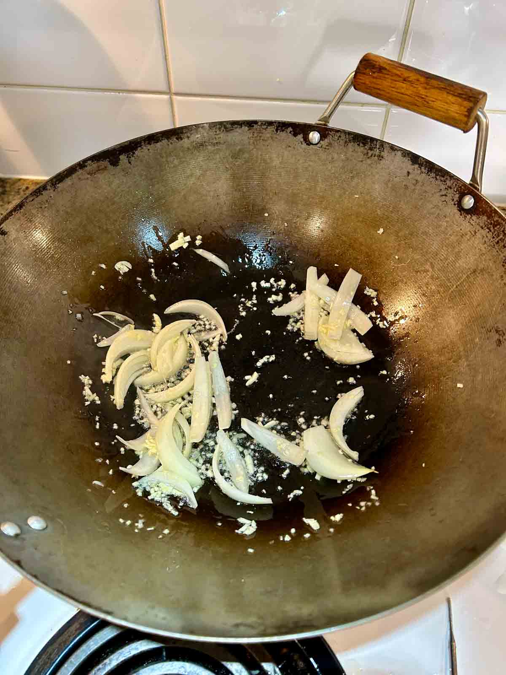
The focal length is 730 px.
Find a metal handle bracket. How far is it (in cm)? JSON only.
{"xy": [477, 148], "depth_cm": 51.9}
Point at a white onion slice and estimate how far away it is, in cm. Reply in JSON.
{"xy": [200, 400], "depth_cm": 53.9}
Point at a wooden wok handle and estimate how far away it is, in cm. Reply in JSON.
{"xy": [419, 92], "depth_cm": 51.2}
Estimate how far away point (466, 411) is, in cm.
50.6
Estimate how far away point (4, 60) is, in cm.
59.3
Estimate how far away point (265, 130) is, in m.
0.576
